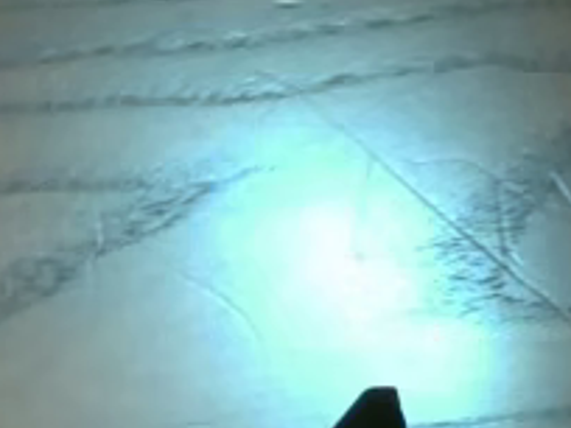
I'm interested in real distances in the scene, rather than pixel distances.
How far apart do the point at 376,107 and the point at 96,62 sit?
4.8 centimetres

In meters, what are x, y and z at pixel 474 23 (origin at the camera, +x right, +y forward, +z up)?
(0.033, 0.154, 0.033)

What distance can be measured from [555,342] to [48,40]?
11.0cm

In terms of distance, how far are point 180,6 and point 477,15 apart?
0.165 ft

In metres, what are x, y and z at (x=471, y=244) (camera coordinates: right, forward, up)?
(0.036, 0.174, -0.006)

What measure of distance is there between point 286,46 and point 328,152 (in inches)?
0.83

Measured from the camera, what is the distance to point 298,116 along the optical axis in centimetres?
16.7

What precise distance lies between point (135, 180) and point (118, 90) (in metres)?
0.017

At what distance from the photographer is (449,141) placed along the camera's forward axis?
0.165 m

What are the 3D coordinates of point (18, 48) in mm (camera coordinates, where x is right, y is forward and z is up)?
(-44, 168, 29)

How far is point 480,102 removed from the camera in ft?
0.527

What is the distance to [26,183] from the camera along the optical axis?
180mm

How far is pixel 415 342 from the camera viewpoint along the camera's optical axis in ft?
0.608

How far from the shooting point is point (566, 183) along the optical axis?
0.541 feet

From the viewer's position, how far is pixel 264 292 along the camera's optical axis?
0.184 metres

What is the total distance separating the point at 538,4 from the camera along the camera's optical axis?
15.1cm

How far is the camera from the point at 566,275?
0.571ft
